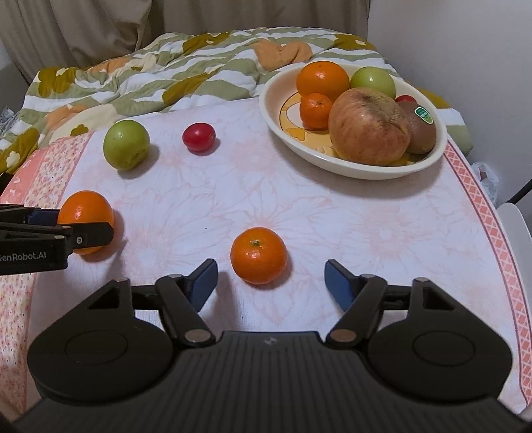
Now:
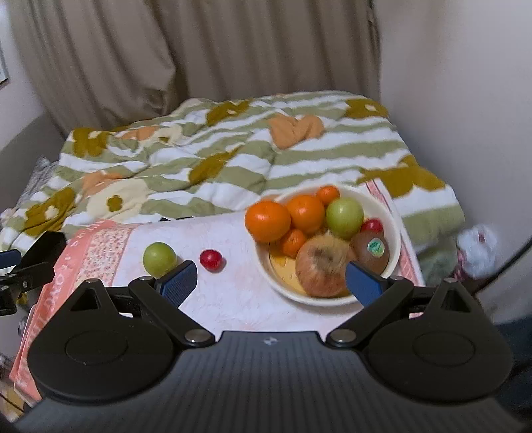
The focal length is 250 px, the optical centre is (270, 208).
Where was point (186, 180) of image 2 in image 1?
[160, 100]
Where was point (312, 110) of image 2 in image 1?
[298, 39]
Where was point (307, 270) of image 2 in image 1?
[355, 117]
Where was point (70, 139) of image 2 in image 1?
[35, 80]
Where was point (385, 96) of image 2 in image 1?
[373, 37]
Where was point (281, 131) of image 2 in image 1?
[266, 52]
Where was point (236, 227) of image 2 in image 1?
[231, 107]
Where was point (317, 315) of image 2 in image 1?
[361, 198]
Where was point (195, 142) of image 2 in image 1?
[170, 68]
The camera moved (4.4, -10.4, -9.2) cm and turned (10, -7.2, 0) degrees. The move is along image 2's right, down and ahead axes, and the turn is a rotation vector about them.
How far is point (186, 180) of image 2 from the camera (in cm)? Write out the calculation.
In image 1: (160, 100)
Lens distortion: too large to triangulate
Estimated depth ~ 81.2 cm
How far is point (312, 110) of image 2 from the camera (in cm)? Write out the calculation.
In image 1: (298, 39)
Lens distortion: too large to triangulate
Estimated depth ~ 102.8 cm
